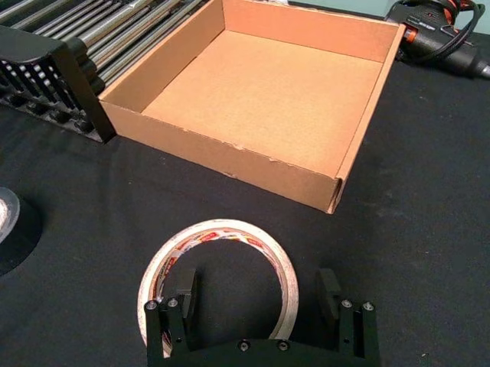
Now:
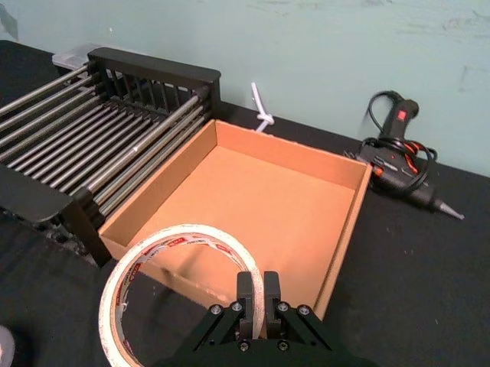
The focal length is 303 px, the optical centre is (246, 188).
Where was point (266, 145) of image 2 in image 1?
[280, 19]
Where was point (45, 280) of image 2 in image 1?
[48, 158]
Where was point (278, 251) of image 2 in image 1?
[297, 120]
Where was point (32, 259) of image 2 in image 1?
[33, 140]
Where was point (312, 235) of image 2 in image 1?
[335, 104]
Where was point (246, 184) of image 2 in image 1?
[259, 63]
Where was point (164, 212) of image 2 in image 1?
[170, 92]
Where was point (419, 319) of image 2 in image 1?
[459, 175]
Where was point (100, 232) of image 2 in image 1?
[101, 97]
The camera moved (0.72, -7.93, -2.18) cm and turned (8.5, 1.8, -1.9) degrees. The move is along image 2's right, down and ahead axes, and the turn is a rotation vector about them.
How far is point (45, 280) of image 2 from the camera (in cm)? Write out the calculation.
Same point in image 1: (48, 158)
Lens distortion: small
Corrected for the turn = (48, 158) rotated by (-8.5, -1.8, 1.9) degrees = (36, 196)
Disparity in y = 196 - 280 = -84 px
Pixels from centre = 196 - 188 = 8 px
Depth = (focal length · move down - pixels from centre · move ahead) / disparity = (303 · (-7.93) - 8 · (-2.18)) / (-84) = (-2402.79 - (-17.44)) / (-84) = -2385.35 / (-84) = 28.4 cm
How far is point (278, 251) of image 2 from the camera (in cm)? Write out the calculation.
Same point in image 1: (297, 120)
Lens distortion: small
Corrected for the turn = (297, 120) rotated by (-8.5, -1.8, 1.9) degrees = (288, 168)
Disparity in y = 168 - 251 = -83 px
Pixels from centre = 168 - 188 = -20 px
Depth = (focal length · move down - pixels from centre · move ahead) / disparity = (303 · (-7.93) - (-20) · (-2.18)) / (-83) = (-2402.79 - 43.6) / (-83) = -2446.39 / (-83) = 29.5 cm
